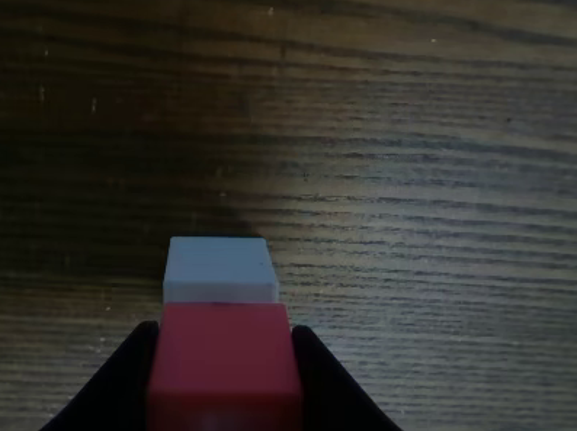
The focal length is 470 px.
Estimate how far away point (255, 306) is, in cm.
9.8
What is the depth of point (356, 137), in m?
0.124
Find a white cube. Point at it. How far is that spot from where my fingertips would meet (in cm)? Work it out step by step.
Where the fingertips would meet: at (220, 353), depth ≈ 9.7 cm
White cube: at (220, 267), depth ≈ 11.3 cm
Ahead = object depth - fingertip depth = 11.3 - 9.7 = 1.6 cm
Right of the fingertips ≈ 0.0 cm
Down from the fingertips ≈ -1.5 cm
Straight-line distance = sqrt(ahead^2 + right^2 + down^2) = sqrt(1.6^2 + 0.0^2 + (-1.5)^2) = 2.2 cm
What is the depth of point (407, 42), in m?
0.118
